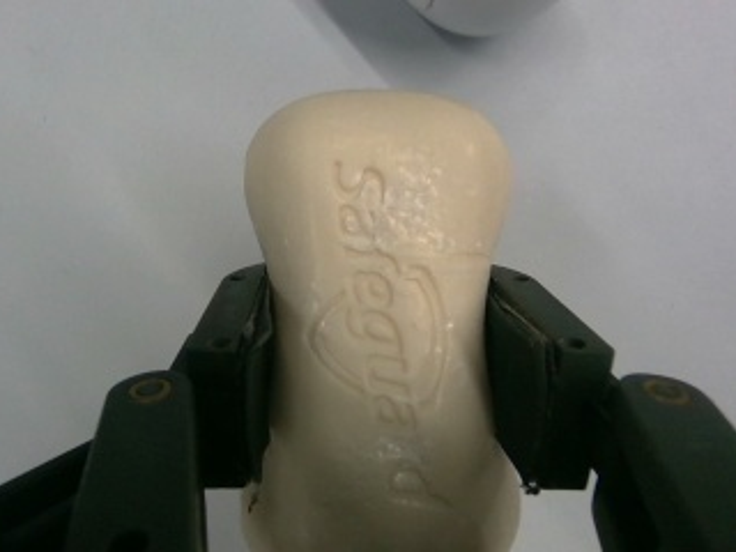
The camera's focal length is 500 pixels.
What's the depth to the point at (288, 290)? 0.075 m
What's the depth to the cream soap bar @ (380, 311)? 0.072 m
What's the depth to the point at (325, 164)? 0.073 m
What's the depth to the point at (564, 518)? 0.189 m
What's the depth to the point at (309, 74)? 0.205 m
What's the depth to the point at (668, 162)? 0.218 m
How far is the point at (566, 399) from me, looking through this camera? 0.067 m
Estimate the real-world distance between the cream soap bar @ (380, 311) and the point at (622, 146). 0.188 m
